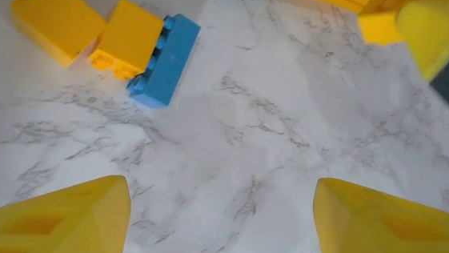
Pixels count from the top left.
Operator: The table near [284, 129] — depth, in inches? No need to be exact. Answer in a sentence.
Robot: The camera is separated from the table near [284, 129] by 12 in.
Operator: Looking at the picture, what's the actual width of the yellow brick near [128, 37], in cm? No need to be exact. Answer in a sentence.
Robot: The estimated width of the yellow brick near [128, 37] is 3 cm.
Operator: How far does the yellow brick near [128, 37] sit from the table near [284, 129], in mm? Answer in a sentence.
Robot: The real-world distance between the table near [284, 129] and the yellow brick near [128, 37] is approximately 178 mm.
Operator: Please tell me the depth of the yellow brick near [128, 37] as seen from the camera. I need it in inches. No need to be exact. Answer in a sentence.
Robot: The yellow brick near [128, 37] is at a depth of 8 in.
